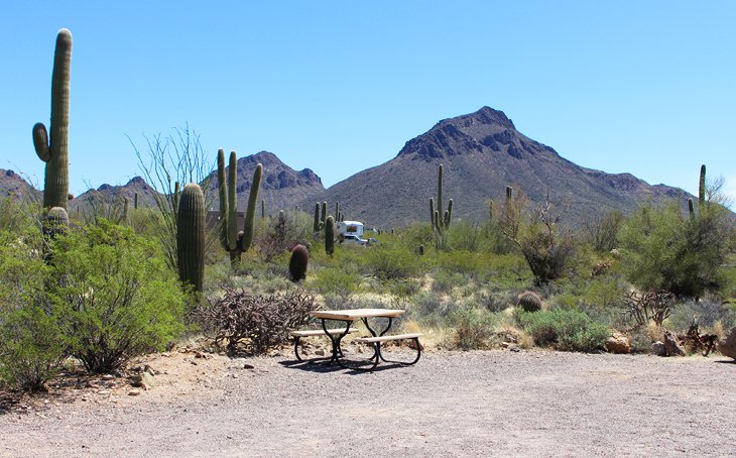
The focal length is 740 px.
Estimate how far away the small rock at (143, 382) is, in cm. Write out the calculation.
Endpoints: (130, 381), (156, 381)
Real size ≈ 31.9 cm
Apparent size = 156 − 130 = 26 px
Depth = focal length × real size ÷ apparent size = 740 × 31.9 ÷ 26 = 907.9 cm
